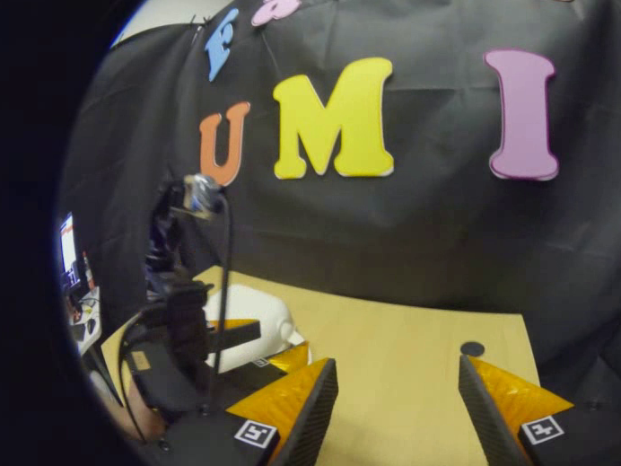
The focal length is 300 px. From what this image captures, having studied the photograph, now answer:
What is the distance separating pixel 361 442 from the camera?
331 millimetres

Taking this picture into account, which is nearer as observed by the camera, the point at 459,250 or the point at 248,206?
the point at 459,250

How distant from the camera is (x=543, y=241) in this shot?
1.546ft

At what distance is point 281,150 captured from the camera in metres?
0.809

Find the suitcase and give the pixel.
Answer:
(252, 312)

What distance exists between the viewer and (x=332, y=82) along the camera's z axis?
659mm

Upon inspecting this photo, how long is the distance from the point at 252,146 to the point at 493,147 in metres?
0.719

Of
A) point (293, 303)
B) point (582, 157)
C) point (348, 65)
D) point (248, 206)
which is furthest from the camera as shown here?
point (248, 206)

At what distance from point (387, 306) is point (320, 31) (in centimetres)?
93.9

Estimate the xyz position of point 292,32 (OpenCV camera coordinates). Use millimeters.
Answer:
(-135, -734, 711)

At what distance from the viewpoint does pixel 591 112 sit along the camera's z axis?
325 millimetres

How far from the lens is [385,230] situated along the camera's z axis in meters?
0.670

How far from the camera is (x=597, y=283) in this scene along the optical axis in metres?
0.410

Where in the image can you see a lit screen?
(66,244)

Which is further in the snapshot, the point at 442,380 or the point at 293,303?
the point at 293,303

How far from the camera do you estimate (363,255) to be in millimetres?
730

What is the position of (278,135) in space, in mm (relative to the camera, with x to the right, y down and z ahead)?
(-114, -332, 816)

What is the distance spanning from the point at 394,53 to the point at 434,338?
0.794 m

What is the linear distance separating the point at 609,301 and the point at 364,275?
2.332ft
